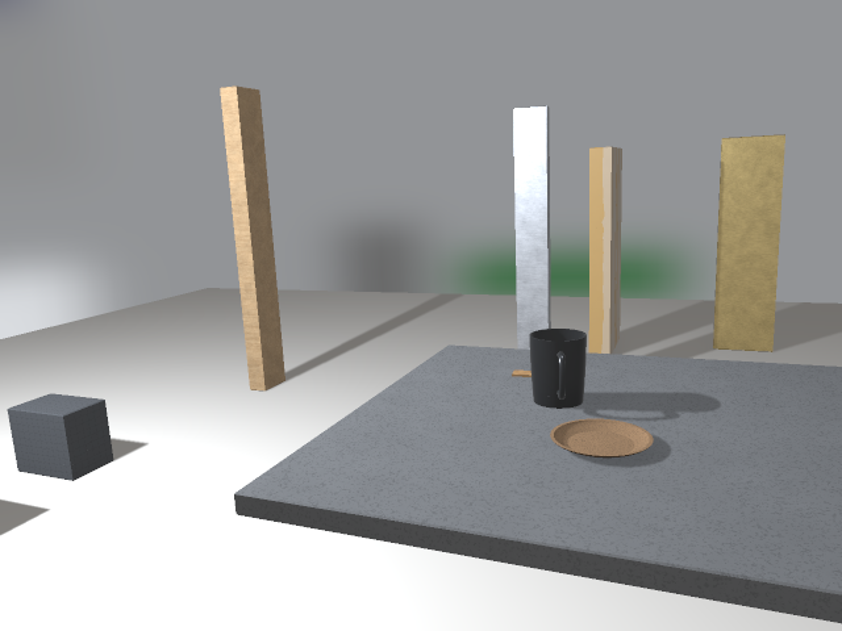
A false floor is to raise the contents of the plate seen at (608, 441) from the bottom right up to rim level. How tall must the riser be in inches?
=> 0.4 in
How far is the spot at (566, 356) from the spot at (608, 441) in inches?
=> 6.4 in
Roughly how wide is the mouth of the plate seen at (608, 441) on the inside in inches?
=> 4.8 in
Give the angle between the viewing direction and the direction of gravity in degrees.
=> 79 deg
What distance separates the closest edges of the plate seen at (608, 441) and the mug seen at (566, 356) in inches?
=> 2.2 in
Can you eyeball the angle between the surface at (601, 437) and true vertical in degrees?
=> 89 deg
